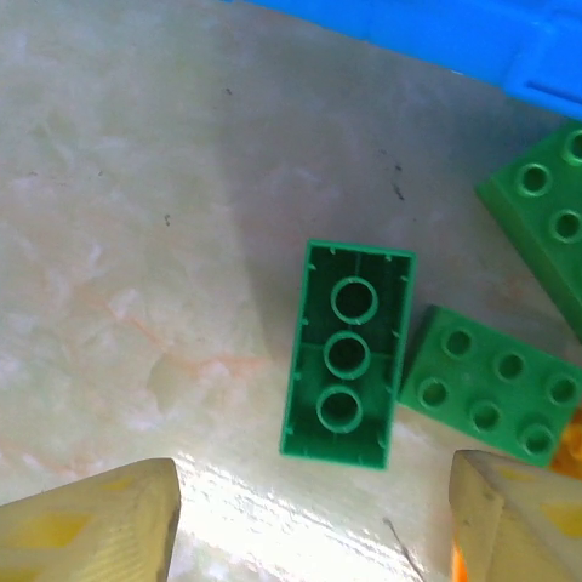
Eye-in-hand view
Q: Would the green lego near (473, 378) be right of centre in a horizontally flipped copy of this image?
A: No.
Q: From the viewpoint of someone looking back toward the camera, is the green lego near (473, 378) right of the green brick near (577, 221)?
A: Yes.
